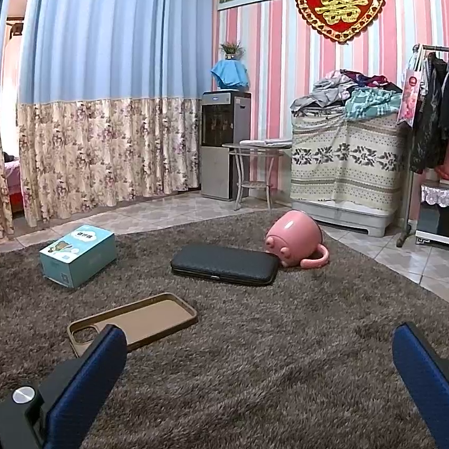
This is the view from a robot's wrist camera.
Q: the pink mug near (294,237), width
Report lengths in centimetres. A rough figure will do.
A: 10 centimetres
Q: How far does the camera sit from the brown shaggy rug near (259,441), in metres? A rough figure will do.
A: 0.21 metres
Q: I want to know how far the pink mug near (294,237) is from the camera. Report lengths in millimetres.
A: 493 millimetres
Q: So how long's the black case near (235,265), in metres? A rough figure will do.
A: 0.16 metres
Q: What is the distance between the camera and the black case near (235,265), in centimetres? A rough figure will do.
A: 47 centimetres
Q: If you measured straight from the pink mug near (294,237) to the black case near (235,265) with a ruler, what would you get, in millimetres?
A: 99 millimetres
